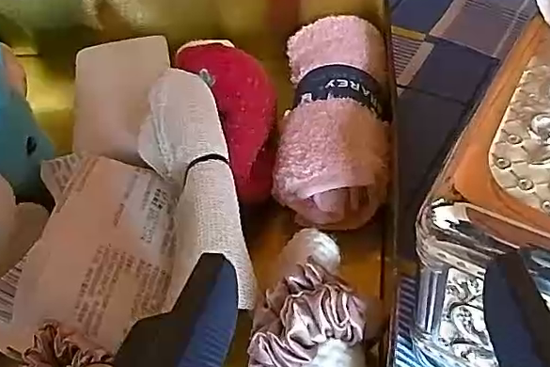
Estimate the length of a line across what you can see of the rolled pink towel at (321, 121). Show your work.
Actual size ≈ 5.0 cm
Endpoints: (283, 118), (392, 128)
Apparent size = √((392 - 283)² + (128 - 118)²) = 109 px
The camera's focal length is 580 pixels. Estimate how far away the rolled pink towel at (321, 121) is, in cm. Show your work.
Depth = focal length × actual size / apparent size = 580 × 5.0 / 109 = 26.6 cm
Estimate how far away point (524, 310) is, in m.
0.09
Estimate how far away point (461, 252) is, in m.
0.15
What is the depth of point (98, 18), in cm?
33.3
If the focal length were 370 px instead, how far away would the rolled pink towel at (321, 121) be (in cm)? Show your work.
Depth = focal length × actual size / apparent size = 370 × 5.0 / 109 = 17.0 cm
